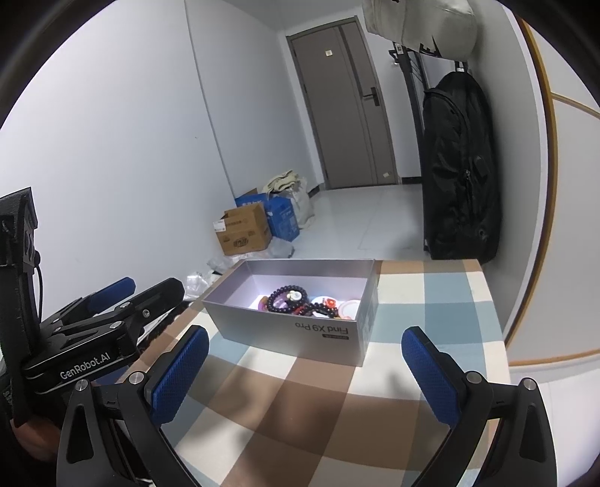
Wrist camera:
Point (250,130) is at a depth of 60 in.
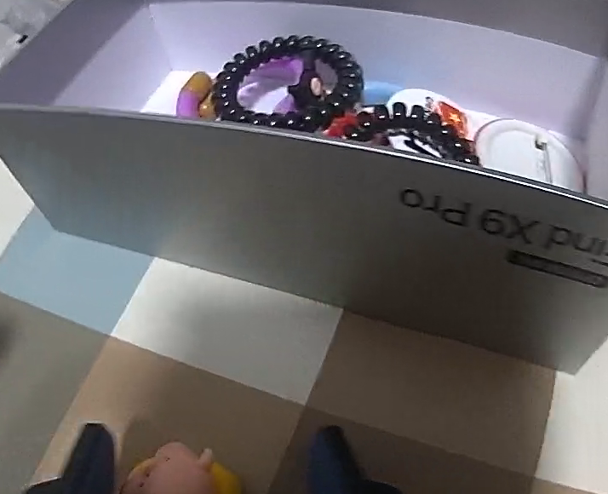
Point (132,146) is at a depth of 5 in.
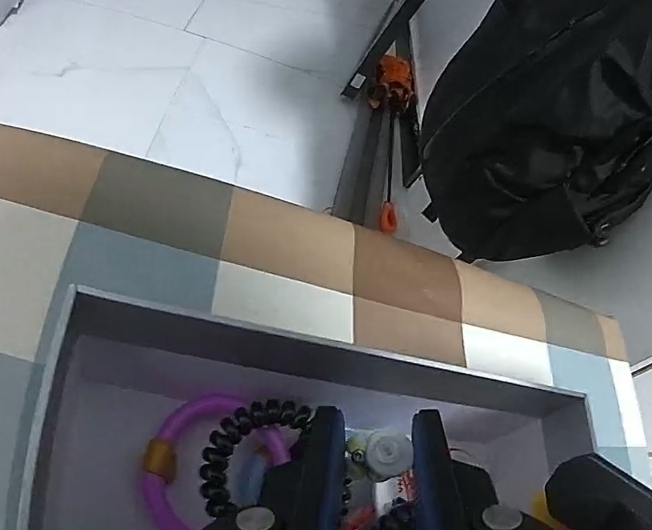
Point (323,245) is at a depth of 9 in.
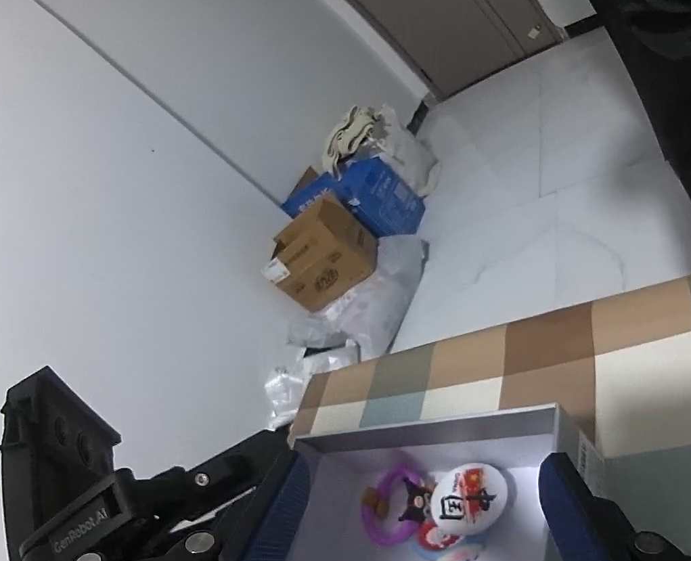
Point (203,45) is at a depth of 55 in.
